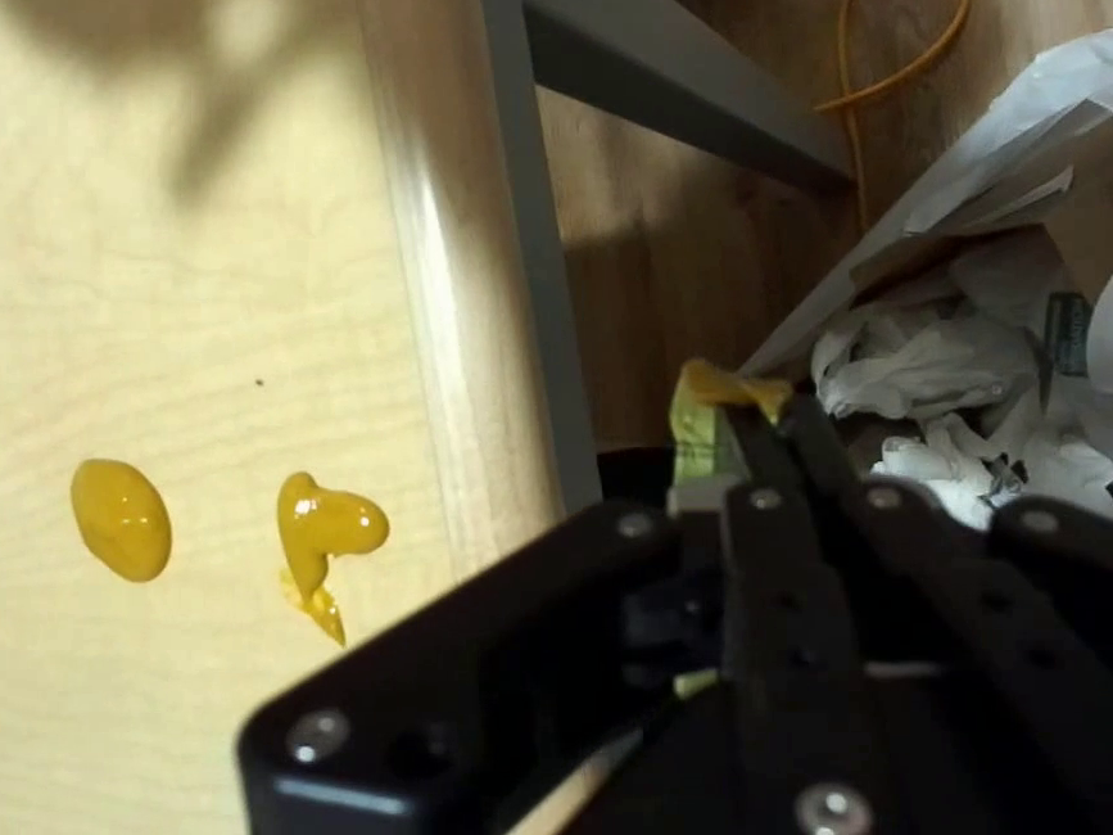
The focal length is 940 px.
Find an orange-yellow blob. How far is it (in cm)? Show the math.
Location: (120, 509)
Endpoints: (104, 460), (141, 580)
Size in the image = sqrt((141 - 104)**2 + (580 - 460)**2) = 126 px
Physical size ~ 4.4 cm
Depth = focal length * physical size / size in the image = 940 * 4.4 / 126 = 32.8 cm
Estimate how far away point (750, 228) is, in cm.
101.8
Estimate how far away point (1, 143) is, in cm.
34.0
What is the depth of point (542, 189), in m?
0.307
